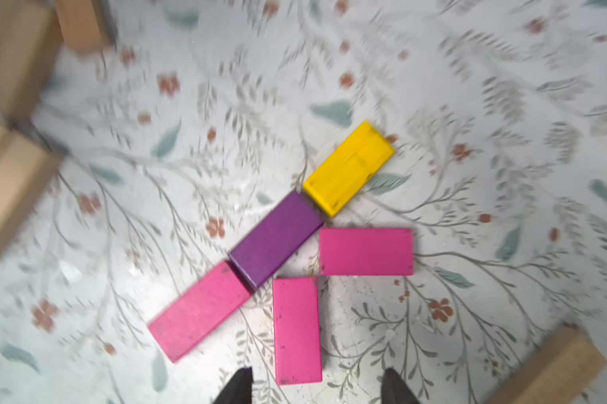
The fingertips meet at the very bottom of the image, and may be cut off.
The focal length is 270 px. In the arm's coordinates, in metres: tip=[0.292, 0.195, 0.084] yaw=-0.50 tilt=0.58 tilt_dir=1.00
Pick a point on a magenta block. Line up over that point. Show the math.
Magenta block: at (294, 292)
Spot straight below the gripper: (314, 333)
Gap right in the image ≈ -0.013 m
Gap up in the image ≈ 0.024 m
Image right, in the arm's axes = (cos(yaw), sin(yaw)) = (cos(-0.50), sin(-0.50)) = (0.878, -0.479)
Image up, in the arm's axes = (-sin(yaw), cos(yaw)) = (0.479, 0.878)
Move = gap right × image right + gap up × image up = -0.013 × (0.878, -0.479) + 0.024 × (0.479, 0.878) = (0.000, 0.027) m
Goal = tip + move = (0.292, 0.195) + (0.000, 0.027) = (0.292, 0.222) m
Length of the move = √(0.000² + 0.027²) = 0.027 m
Already lined up (within 0.02 m)? 0.027 ≥ 0.02, so no
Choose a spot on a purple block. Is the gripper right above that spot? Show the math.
Purple block: at (292, 221)
Spot straight below the gripper: (314, 333)
Gap right in the image ≈ -0.015 m
Gap up in the image ≈ 0.066 m
Image right, in the arm's axes = (cos(yaw), sin(yaw)) = (cos(-0.50), sin(-0.50)) = (0.878, -0.479)
Image up, in the arm's axes = (-sin(yaw), cos(yaw)) = (0.479, 0.878)
Move = gap right × image right + gap up × image up = -0.015 × (0.878, -0.479) + 0.066 × (0.479, 0.878) = (0.018, 0.065) m
Goal = tip + move = (0.292, 0.195) + (0.018, 0.065) = (0.310, 0.260) m
Length of the move = √(0.018² + 0.065²) = 0.067 m
Lined up (within 0.02 m)? 0.067 ≥ 0.02, so no
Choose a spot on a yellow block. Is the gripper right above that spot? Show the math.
Yellow block: at (355, 162)
Spot straight below the gripper: (314, 333)
Gap right in the image ≈ 0.025 m
Gap up in the image ≈ 0.104 m
Image right, in the arm's axes = (cos(yaw), sin(yaw)) = (cos(-0.50), sin(-0.50)) = (0.878, -0.479)
Image up, in the arm's axes = (-sin(yaw), cos(yaw)) = (0.479, 0.878)
Move = gap right × image right + gap up × image up = 0.025 × (0.878, -0.479) + 0.104 × (0.479, 0.878) = (0.072, 0.079) m
Goal = tip + move = (0.292, 0.195) + (0.072, 0.079) = (0.364, 0.274) m
Length of the move = √(0.072² + 0.079²) = 0.107 m
Lined up (within 0.02 m)? 0.107 ≥ 0.02, so no
